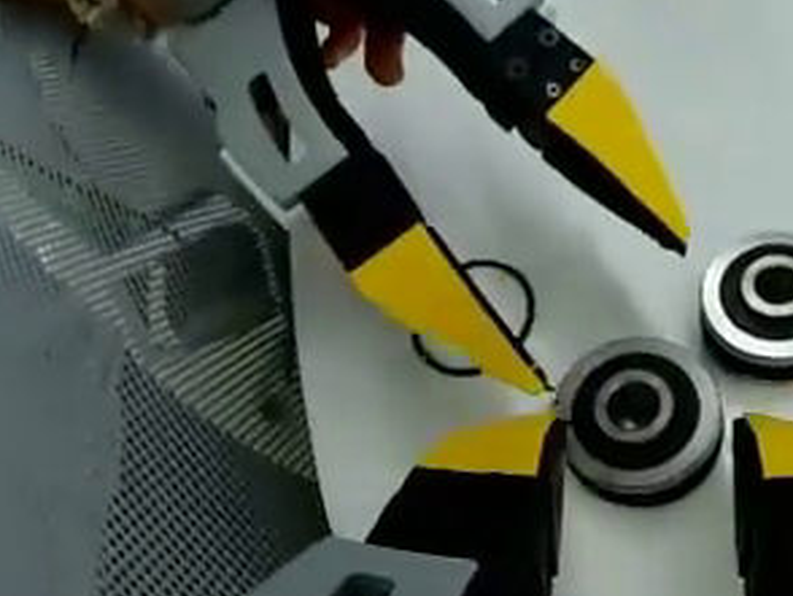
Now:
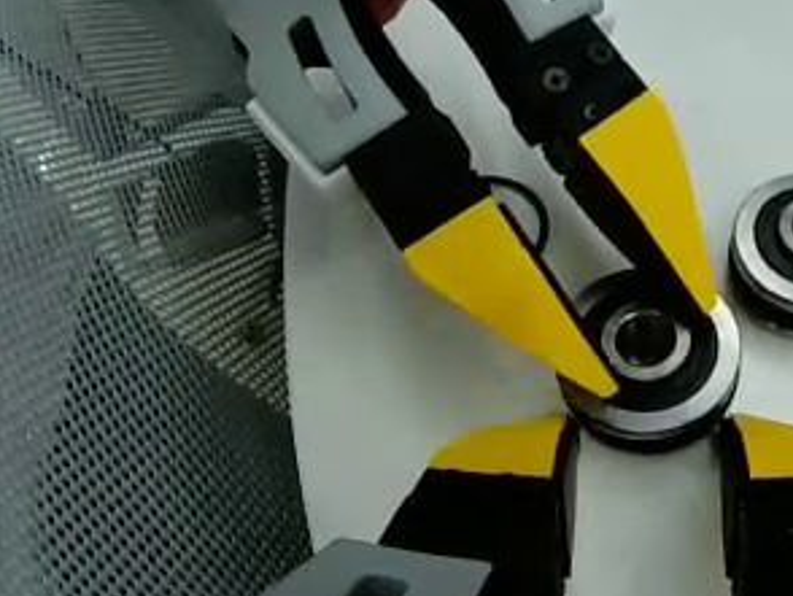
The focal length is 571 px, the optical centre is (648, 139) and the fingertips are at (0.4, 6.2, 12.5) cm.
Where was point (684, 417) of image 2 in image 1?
[676, 469]
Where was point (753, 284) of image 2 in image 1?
[724, 345]
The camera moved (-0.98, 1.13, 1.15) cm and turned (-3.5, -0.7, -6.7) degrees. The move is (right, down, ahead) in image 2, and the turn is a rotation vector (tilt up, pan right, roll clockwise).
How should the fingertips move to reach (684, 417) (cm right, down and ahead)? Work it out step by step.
In image 1: (676, 469)
Lens distortion: too large to triangulate
Estimated depth ≈ 10.8 cm
Right of the camera ≈ 0.7 cm
Down from the camera ≈ 5.7 cm
From the fingertips = (right, down, depth) − fingertips = (0.7, 5.7, 10.8) − (0.4, 6.2, 12.5) = (0.3, -0.5, -1.7) cm
Between the fingers? yes
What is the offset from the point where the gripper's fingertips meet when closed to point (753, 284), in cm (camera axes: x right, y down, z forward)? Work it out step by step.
In image 1: (724, 345)
Lens distortion: small
Corrected for the turn = (724, 345) rotated by (3.5, 0.7, 6.7) degrees = (707, 314)
Shift in x = 707 − 753 = -46 px
Pixels from centre = 707 − 648 = 59 px
Depth = (focal length × move right − pixels from centre × move ahead) ÷ shift = (571 × (-0.98) − 59 × 1.15) ÷ (-46) = (-559.58 − 67.85) ÷ (-46) = -627.43 ÷ (-46) = 13.6 cm
Right of the camera = (x − centre x) × depth ÷ focal length = (753 − 648) × 13.6 ÷ 571 = 2.5 cm
Down from the camera = (y − centre y) × depth ÷ focal length = (284 − 139) × 13.6 ÷ 571 = 3.5 cm
From the fingertips = (right, down, depth) − fingertips = (2.5, 3.5, 13.6) − (0.4, 6.2, 12.5) = (2.1, -2.7, 1.1) cm
Between the fingers? no
